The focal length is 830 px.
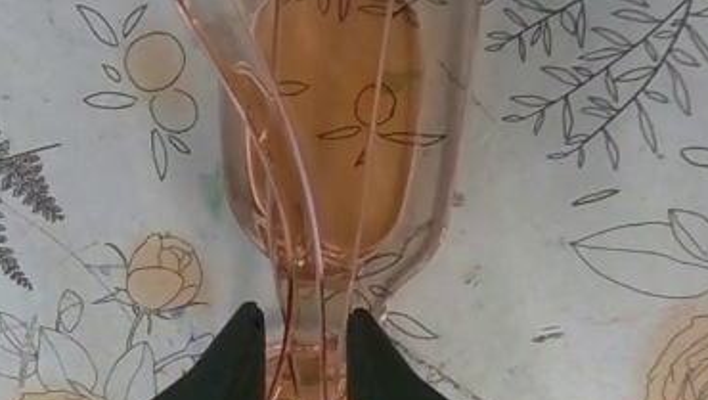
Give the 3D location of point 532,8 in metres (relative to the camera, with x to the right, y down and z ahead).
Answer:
(0.030, -0.032, 0.141)

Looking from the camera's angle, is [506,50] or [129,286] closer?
[506,50]

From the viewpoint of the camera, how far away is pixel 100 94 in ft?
0.528

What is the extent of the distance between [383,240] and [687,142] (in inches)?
2.19

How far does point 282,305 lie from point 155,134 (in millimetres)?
42

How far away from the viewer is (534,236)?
0.498ft

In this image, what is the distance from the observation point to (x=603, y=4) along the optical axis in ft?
0.454

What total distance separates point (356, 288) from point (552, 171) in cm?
4.2

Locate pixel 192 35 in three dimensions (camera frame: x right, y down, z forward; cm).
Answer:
(-3.0, -3.1, 15.4)

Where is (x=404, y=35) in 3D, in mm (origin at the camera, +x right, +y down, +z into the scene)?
(9, -29, 146)

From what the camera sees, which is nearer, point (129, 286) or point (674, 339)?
point (674, 339)

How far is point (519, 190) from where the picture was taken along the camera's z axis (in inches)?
5.90

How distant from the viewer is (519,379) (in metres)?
0.160

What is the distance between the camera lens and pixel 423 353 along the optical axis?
163mm

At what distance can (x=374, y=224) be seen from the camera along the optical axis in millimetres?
155

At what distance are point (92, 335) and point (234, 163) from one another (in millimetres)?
54

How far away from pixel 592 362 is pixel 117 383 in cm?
10.1

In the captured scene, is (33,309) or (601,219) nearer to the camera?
(601,219)

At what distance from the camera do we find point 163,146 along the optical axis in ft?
0.530

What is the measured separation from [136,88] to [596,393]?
0.348ft

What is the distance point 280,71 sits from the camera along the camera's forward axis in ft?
0.493
